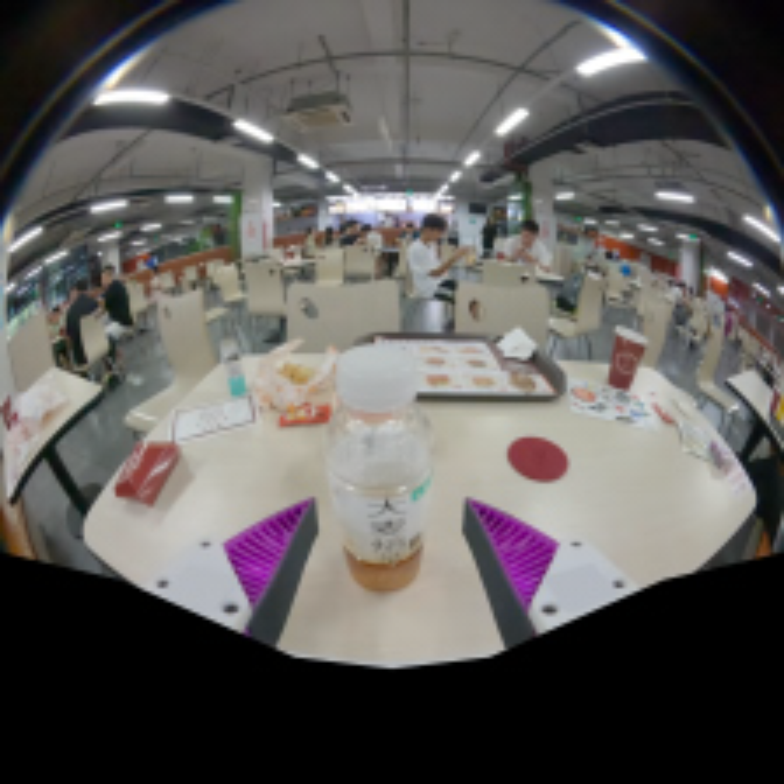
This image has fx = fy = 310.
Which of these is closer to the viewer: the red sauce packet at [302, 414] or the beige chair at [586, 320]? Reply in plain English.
The red sauce packet is closer to the camera.
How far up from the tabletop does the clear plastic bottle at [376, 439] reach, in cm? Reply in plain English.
I'd say 20.5 cm.
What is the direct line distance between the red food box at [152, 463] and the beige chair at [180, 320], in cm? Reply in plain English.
~108.0 cm
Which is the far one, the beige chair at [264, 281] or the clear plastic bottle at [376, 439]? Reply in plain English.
The beige chair is further away.
